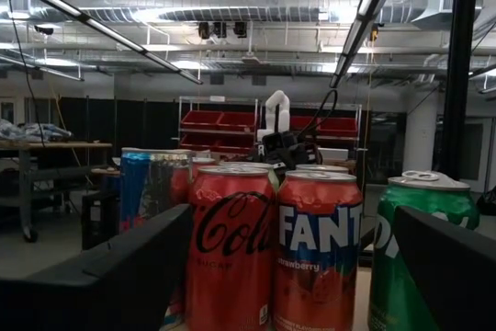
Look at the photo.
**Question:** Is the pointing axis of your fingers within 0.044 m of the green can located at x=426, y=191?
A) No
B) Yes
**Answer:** A

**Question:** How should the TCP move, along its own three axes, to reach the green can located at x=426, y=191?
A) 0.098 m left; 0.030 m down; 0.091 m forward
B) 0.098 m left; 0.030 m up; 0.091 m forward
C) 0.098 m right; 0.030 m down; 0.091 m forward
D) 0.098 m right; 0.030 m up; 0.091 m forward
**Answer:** C

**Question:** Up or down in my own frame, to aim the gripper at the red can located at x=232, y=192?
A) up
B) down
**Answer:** B

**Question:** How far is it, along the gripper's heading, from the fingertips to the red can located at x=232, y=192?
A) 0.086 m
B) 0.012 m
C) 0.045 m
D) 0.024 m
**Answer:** A

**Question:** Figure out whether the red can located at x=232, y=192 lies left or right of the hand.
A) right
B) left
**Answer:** B

